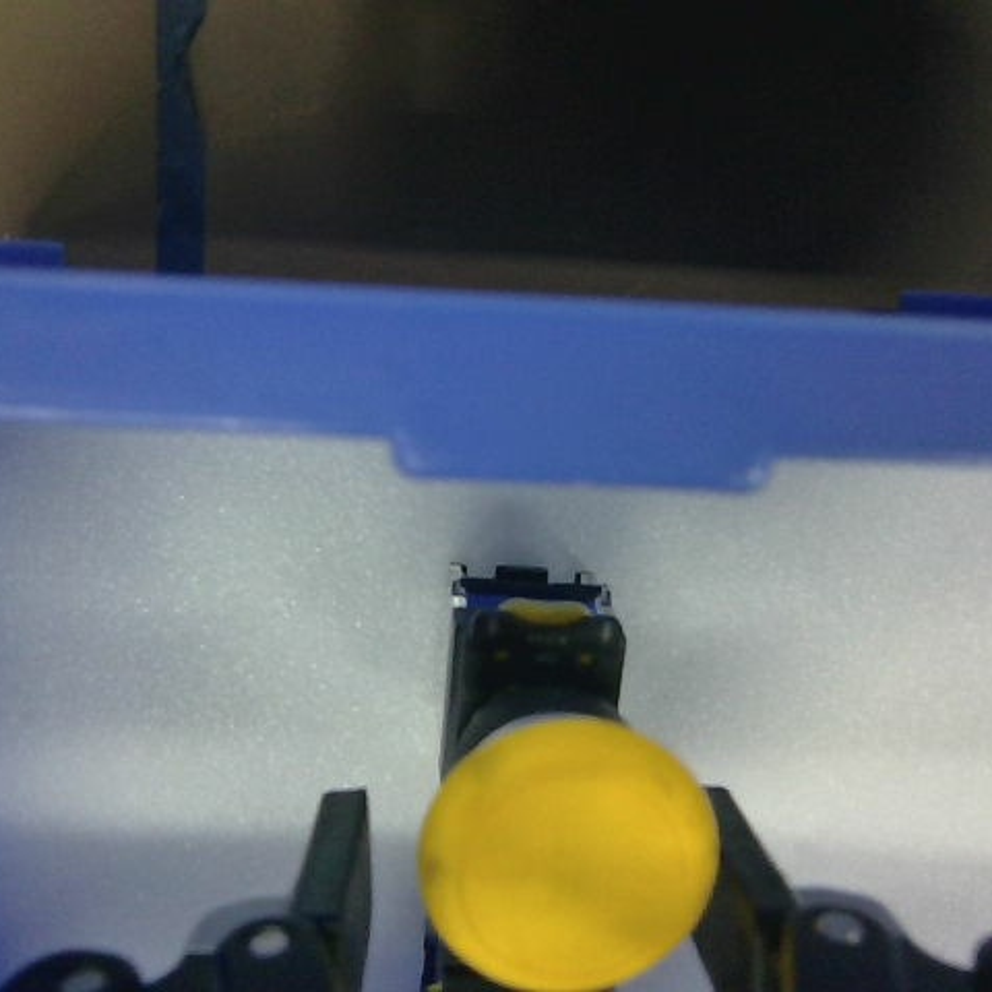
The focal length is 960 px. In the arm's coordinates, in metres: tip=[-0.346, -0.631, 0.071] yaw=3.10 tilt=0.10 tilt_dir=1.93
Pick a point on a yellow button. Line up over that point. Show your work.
Yellow button: pixel (569, 856)
Where the gripper would land: (523, 842)
Error right in the picture ≈ 0.003 m
Error up in the picture ≈ 0.018 m
Picture right, in the arm's axes = (cos(yaw), sin(yaw)) = (cos(3.10), sin(3.10)) = (-0.999, 0.042)
Picture up, in the arm's axes = (-sin(yaw), cos(yaw)) = (-0.042, -0.999)
Move = error right × picture right + error up × picture up = 0.003 × (-0.999, 0.042) + 0.018 × (-0.042, -0.999) = (-0.004, -0.018) m
Target = tip + move = (-0.346, -0.631) + (-0.004, -0.018) = (-0.350, -0.649) m
Length of the move = √((-0.004)² + (-0.018)²) = 0.018 m
Lined up before moving (within 0.02 m)? 0.018 < 0.02, so yes
